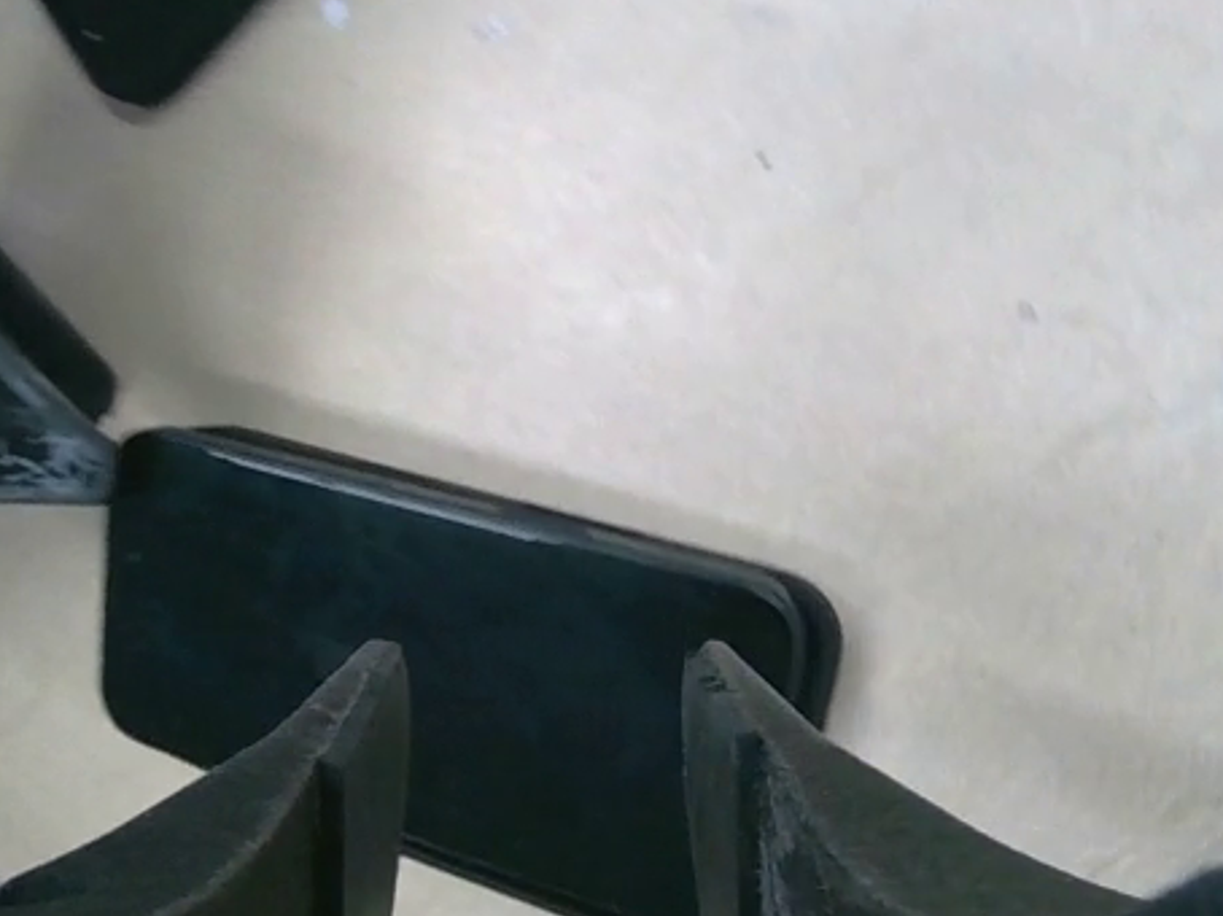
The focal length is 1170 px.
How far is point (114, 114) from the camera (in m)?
0.27
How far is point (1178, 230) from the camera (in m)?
0.19
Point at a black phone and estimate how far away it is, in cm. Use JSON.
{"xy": [294, 553], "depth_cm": 23.2}
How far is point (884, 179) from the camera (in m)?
0.20
